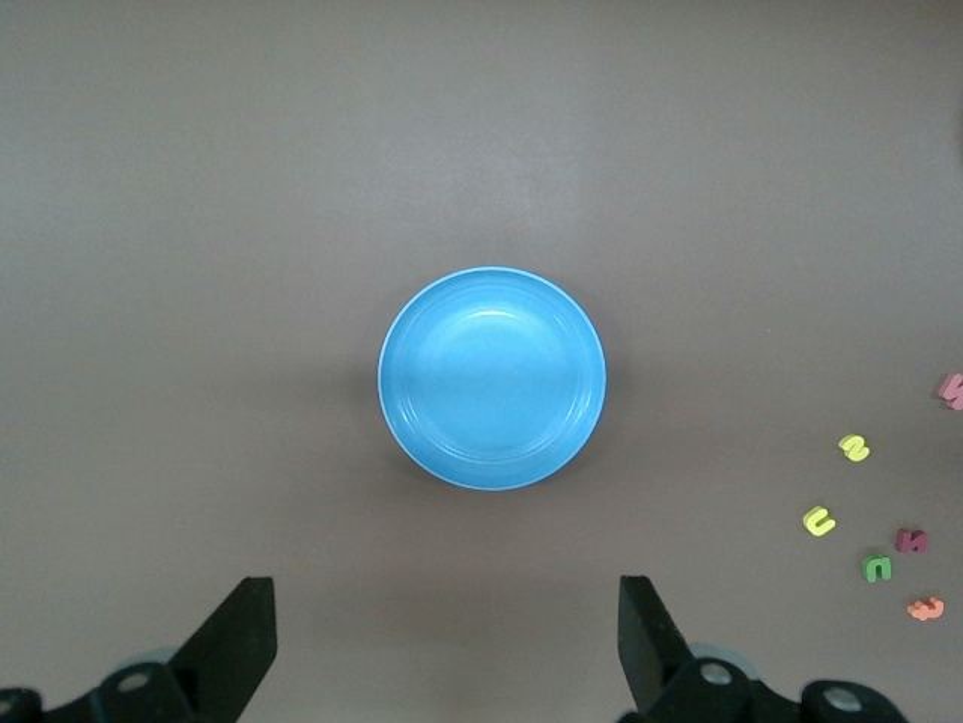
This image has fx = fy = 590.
How far away is the blue plate at pixel 492,362 from the hand's fingertips in cm? Round it. Answer: From the fingertips, the distance to the blue plate at pixel 492,362 comes to 37 centimetres.
